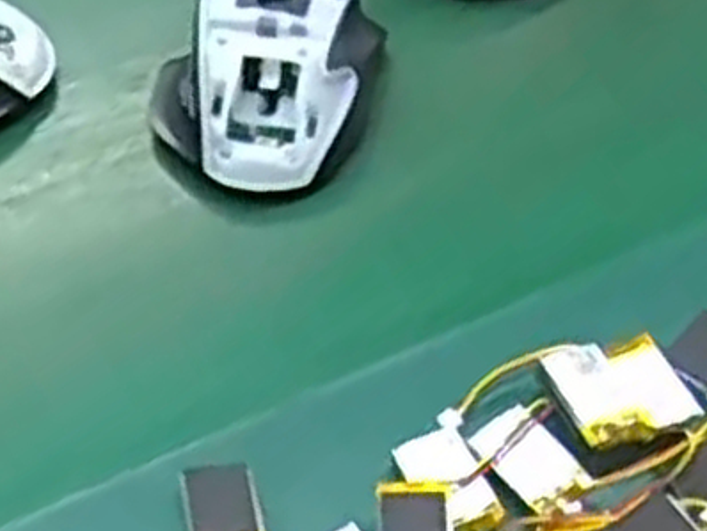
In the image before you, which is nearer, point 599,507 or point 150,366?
point 599,507

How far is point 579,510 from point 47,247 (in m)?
0.201

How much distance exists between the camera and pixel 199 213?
0.478 metres

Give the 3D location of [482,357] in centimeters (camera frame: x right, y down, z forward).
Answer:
(4.7, 3.4, 50.1)

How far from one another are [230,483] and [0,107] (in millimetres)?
184

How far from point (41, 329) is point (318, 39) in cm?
13.8

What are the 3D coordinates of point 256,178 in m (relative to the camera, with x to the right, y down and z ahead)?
(-0.033, -0.030, 0.463)

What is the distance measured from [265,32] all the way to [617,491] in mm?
202

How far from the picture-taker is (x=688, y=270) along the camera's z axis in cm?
47.0

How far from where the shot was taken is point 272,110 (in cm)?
46.9

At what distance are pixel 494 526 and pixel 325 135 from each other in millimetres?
156

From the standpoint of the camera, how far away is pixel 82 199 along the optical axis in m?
0.464

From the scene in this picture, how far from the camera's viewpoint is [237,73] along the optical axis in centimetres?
46.4

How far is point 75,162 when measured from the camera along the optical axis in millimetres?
472

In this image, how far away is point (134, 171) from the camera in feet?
1.560

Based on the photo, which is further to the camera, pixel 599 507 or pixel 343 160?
pixel 343 160

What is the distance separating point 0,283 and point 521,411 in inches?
7.11

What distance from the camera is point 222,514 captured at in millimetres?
358

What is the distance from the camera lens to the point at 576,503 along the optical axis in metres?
0.372

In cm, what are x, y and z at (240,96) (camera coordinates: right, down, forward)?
(-4.0, -5.9, 47.3)
